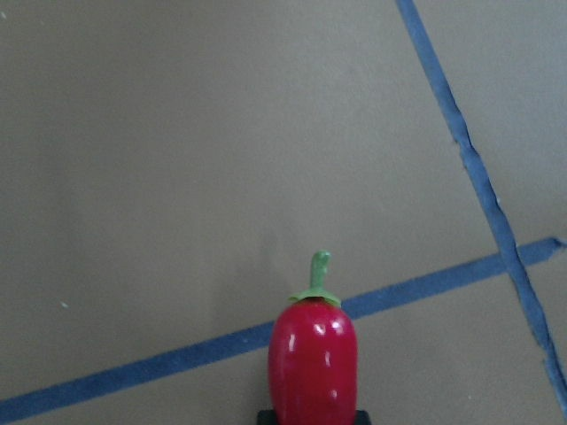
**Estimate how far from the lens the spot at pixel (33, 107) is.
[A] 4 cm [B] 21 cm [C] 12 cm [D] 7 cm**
[B]

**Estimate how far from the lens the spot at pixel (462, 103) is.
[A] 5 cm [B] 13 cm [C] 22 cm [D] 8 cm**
[C]

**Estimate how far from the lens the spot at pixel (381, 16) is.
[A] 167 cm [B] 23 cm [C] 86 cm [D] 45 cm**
[B]

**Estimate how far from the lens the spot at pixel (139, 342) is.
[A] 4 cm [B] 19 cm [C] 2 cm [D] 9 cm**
[B]

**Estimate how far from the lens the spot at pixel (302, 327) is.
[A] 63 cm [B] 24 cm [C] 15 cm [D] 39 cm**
[C]

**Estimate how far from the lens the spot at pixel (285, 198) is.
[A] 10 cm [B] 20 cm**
[B]

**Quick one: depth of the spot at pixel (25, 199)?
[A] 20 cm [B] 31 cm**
[A]

